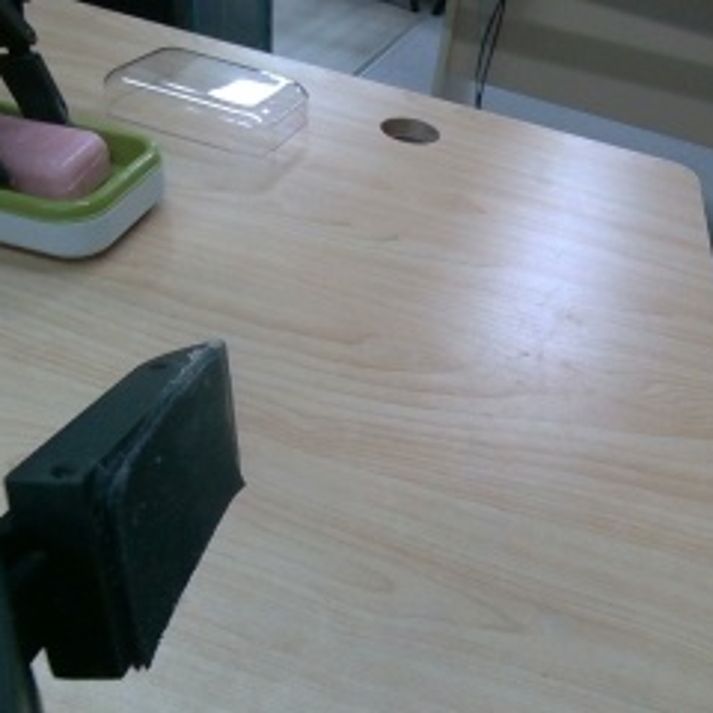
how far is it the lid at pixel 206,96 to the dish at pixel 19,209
about 7.1 inches

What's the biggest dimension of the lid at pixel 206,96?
about 5.4 inches

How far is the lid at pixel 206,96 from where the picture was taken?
about 17.7 inches

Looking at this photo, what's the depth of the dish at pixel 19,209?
about 12.3 inches

